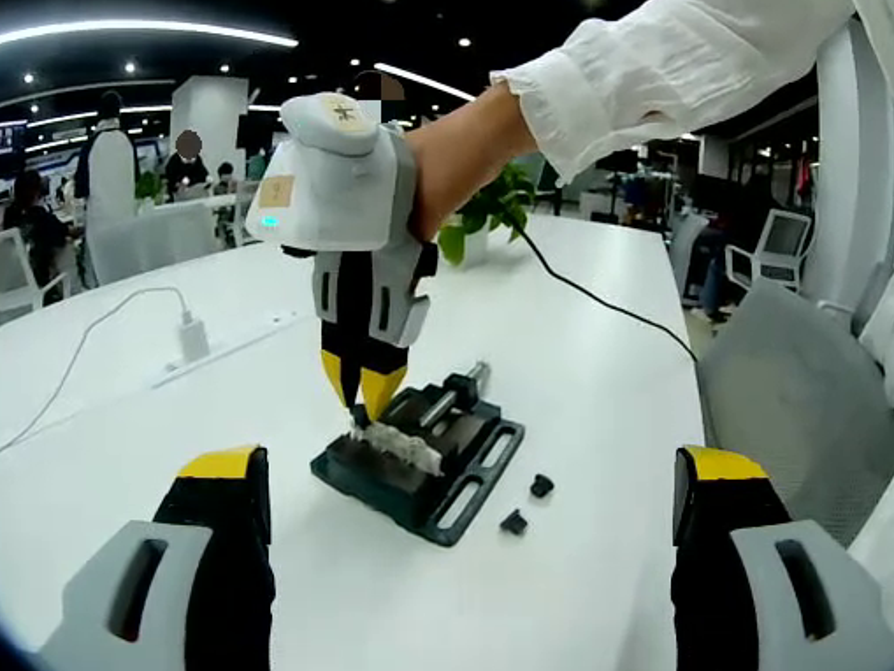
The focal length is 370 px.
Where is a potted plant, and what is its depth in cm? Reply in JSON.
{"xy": [499, 202], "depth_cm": 80.9}
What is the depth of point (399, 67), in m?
4.84
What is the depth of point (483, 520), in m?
0.24
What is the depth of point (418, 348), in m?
0.49
